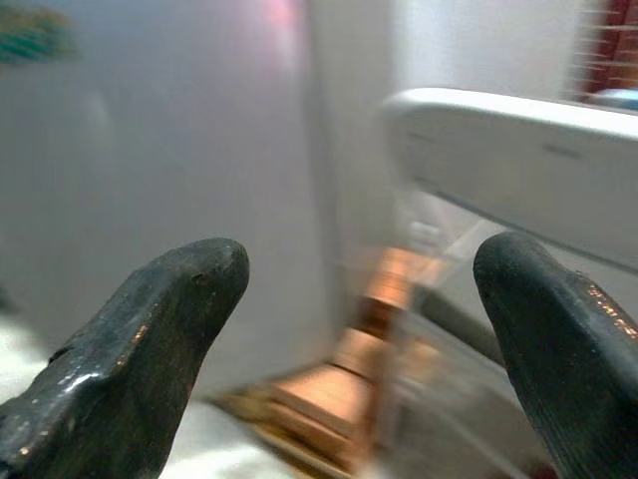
The photo places the spot at pixel x=623, y=330 at a depth of 6 cm.
From the viewpoint of this photo, the spot at pixel x=308, y=432 is 79 cm away.
The distance from the camera to the spot at pixel x=519, y=349 comes out to 8 cm.
The estimated depth of the spot at pixel x=192, y=250 from the camera is 8 cm.
The estimated depth of the spot at pixel x=190, y=251 from the camera is 8 cm.
